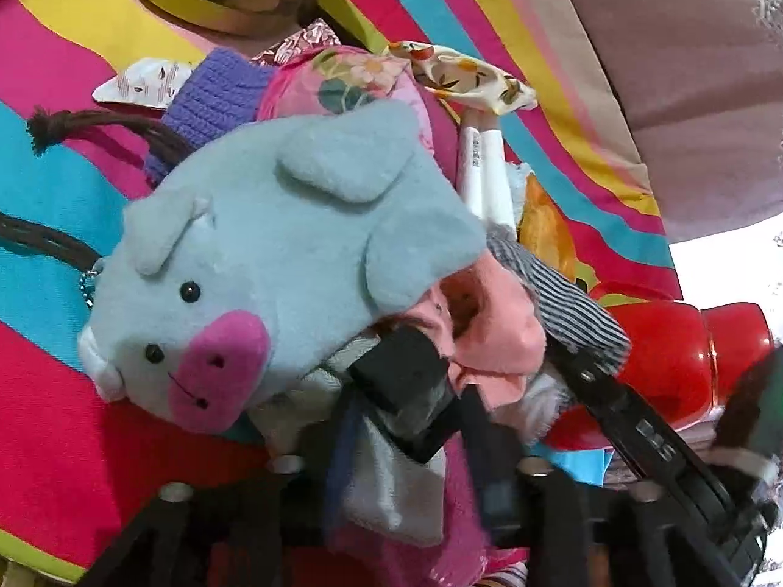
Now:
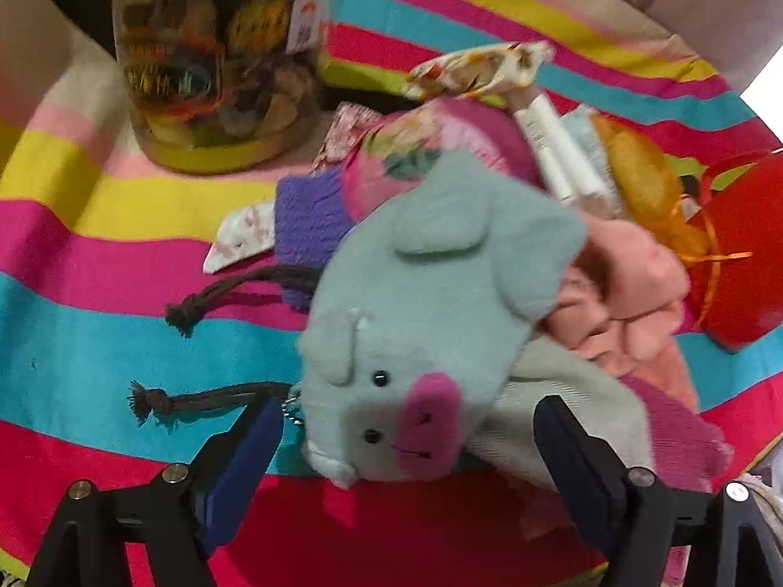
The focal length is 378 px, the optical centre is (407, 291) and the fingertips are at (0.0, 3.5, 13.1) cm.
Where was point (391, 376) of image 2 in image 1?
[203, 295]
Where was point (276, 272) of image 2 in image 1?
[153, 130]
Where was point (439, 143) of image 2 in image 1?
[386, 96]
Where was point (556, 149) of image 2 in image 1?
[487, 173]
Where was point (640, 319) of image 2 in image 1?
[481, 376]
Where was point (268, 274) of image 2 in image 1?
[144, 129]
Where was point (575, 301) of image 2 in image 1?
[428, 323]
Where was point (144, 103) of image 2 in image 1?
out of view
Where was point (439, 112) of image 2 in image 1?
[405, 74]
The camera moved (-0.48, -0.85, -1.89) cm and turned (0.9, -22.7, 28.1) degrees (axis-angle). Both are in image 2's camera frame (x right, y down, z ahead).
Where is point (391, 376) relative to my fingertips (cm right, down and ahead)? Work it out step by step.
Match in image 1: (203, 295)
Lens distortion: too large to triangulate
Depth by eye ≈ 11.4 cm
Right of the camera = (x − centre x) × depth / focal length = (391 − 407) × 11.4 / 378 = -0.5 cm
Down from the camera = (y − centre y) × depth / focal length = (376 − 291) × 11.4 / 378 = 2.6 cm
From the fingertips = (right, down, depth) − fingertips = (-0.5, 2.6, 11.4) − (0.0, 3.5, 13.1) = (-0.5, -0.9, -1.7) cm
Would closing now pinch that exact spot? maybe
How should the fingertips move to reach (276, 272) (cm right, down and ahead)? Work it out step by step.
Match in image 1: (153, 130)
Lens distortion: large, but it has little effect on this depth
Corrected for the turn = (153, 130) rotated by (-0.9, 22.7, -28.1) degrees = (294, 246)
Shift in y = 246 − 272 = -26 px
Pixels from centre = 246 − 291 = -45 px
Depth = (focal length × move down − pixels from centre × move ahead) / shift = (378 × (-0.85) − (-45) × (-1.89)) / (-26) = (-321.3 − 85.05) / (-26) = -406.35 / (-26) = 15.6 cm
Right of the camera ≈ -5.7 cm
Down from the camera ≈ -0.8 cm
From the fingertips = (right, down, depth) − fingertips = (-5.7, -0.8, 15.6) − (0.0, 3.5, 13.1) = (-5.7, -4.3, 2.5) cm
Would closing now pinch that exact spot? no
